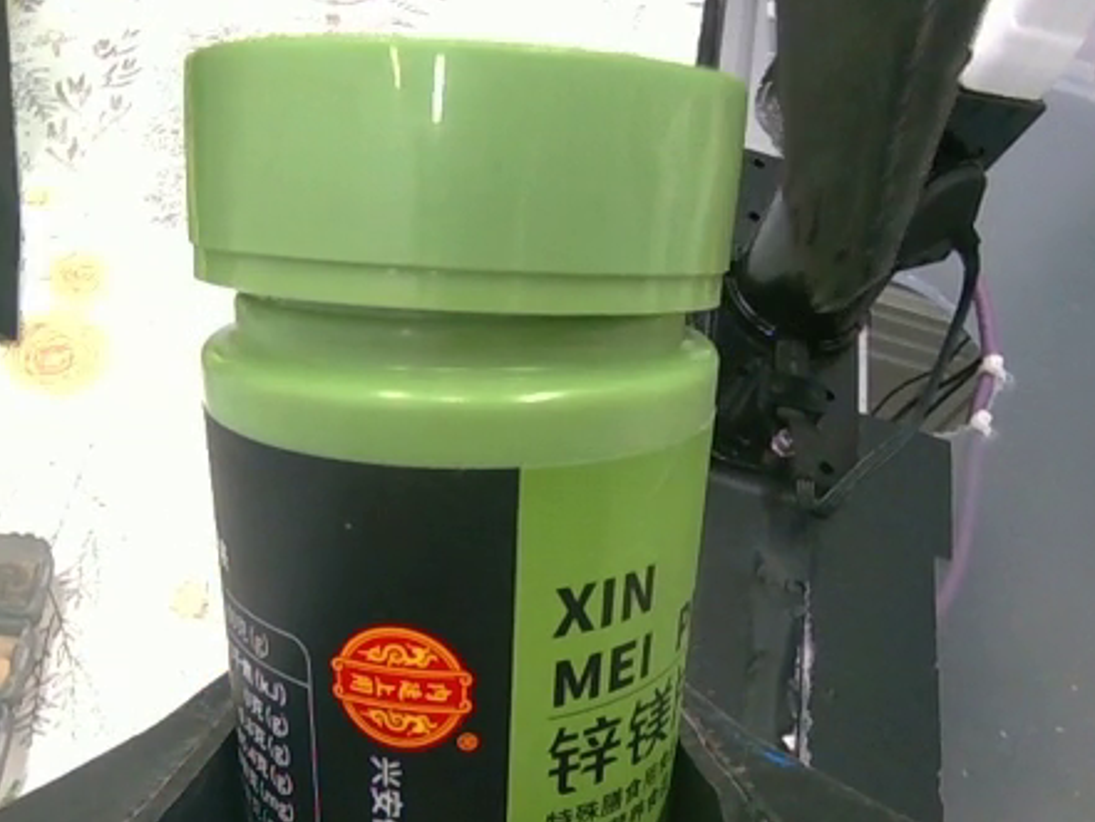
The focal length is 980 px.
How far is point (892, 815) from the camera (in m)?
0.086
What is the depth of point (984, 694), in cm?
38.1
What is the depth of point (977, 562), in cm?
41.1
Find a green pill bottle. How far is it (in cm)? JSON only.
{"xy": [468, 239], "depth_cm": 6.8}
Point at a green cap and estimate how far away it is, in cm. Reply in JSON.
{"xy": [368, 170], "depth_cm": 6.7}
